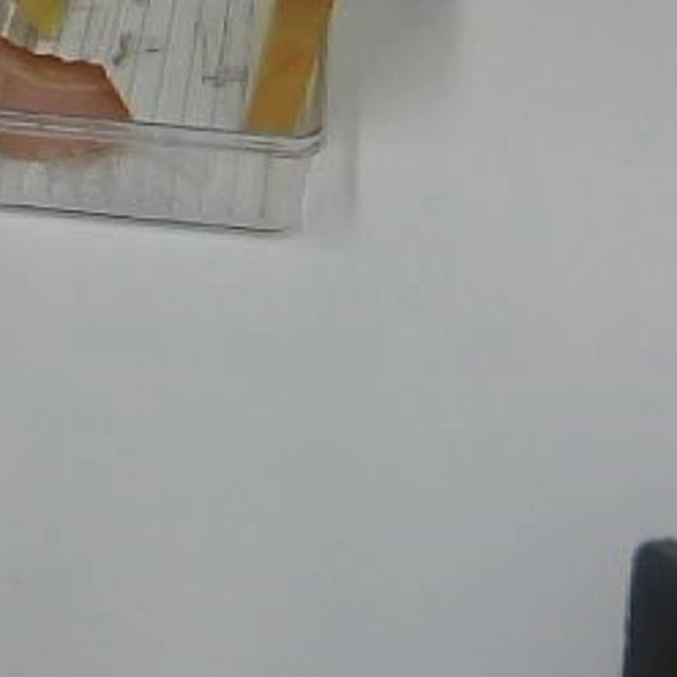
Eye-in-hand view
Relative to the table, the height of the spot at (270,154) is 42 mm.
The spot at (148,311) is 0 mm above the table.
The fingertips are 237 mm off the table.
